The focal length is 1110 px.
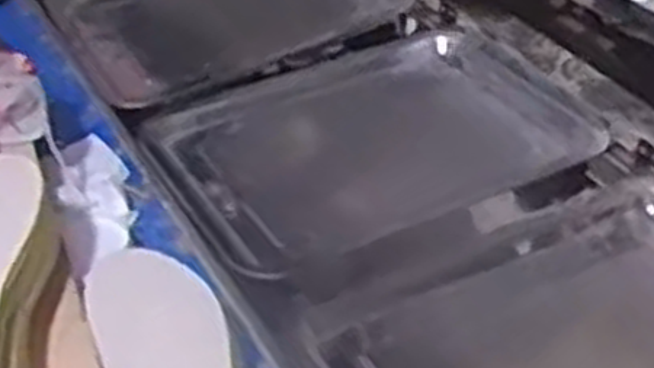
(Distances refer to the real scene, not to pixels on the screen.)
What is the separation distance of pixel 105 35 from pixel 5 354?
0.618 meters

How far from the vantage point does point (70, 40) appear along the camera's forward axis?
49.58 inches

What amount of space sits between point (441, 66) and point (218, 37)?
1.505ft

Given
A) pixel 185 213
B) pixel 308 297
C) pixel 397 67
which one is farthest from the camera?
pixel 397 67

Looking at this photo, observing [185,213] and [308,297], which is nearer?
[308,297]

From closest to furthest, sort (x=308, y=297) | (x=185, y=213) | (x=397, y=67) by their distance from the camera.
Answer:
(x=308, y=297) → (x=185, y=213) → (x=397, y=67)

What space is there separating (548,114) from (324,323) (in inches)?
13.95

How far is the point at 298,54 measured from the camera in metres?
1.186

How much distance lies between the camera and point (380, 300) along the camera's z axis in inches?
32.69

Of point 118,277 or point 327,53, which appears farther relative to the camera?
point 327,53

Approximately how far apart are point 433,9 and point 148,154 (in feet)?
1.255

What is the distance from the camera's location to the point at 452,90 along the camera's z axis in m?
1.138

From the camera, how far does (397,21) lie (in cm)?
120.5

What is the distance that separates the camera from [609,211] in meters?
0.901

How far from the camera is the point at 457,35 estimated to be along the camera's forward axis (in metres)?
1.165

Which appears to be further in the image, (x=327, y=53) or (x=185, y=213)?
(x=327, y=53)

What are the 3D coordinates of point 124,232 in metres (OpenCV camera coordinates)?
(-0.181, 0.043, 0.982)

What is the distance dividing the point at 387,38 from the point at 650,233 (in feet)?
1.293

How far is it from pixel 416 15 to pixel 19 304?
0.644 meters

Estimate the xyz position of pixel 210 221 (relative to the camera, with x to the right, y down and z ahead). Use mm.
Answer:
(-104, 34, 986)

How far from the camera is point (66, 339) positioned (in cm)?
80.5

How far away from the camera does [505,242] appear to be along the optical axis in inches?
34.33

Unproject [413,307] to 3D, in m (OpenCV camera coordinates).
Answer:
(0.065, 0.094, 0.851)
